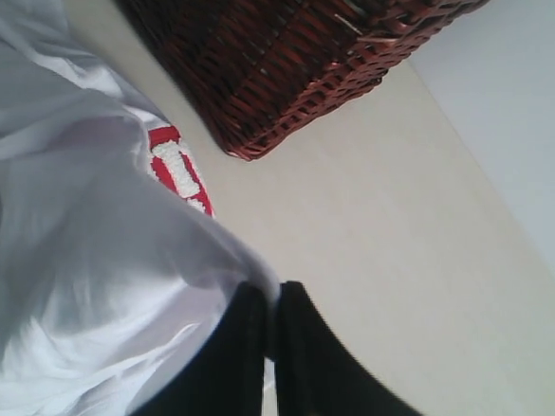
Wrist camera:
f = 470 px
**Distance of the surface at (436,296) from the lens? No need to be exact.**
Approximately 51 cm.

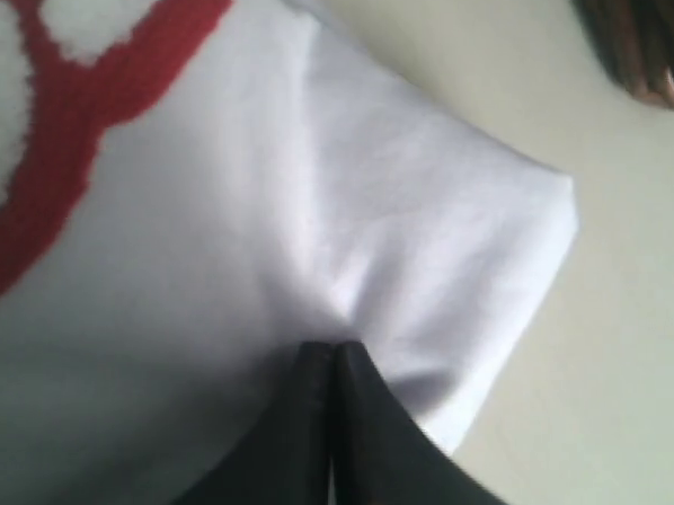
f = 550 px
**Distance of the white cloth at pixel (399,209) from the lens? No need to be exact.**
Approximately 13 cm.

